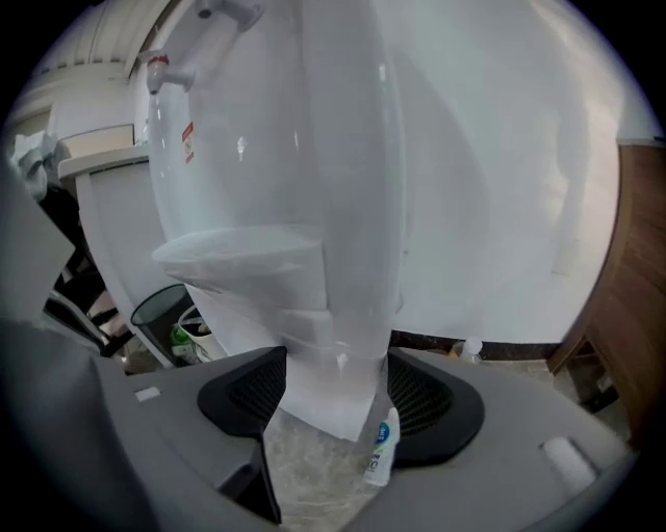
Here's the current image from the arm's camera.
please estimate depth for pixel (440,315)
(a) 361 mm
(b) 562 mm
(a) 361 mm

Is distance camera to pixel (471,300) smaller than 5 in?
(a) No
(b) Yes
(a) No

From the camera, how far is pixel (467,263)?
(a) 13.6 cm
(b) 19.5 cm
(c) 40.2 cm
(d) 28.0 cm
(d) 28.0 cm

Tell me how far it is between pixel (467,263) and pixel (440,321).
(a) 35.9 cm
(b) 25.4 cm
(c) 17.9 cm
(c) 17.9 cm

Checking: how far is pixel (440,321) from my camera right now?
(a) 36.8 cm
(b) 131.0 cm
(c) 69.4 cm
(a) 36.8 cm

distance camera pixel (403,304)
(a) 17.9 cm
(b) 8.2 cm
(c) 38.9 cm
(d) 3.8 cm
(c) 38.9 cm

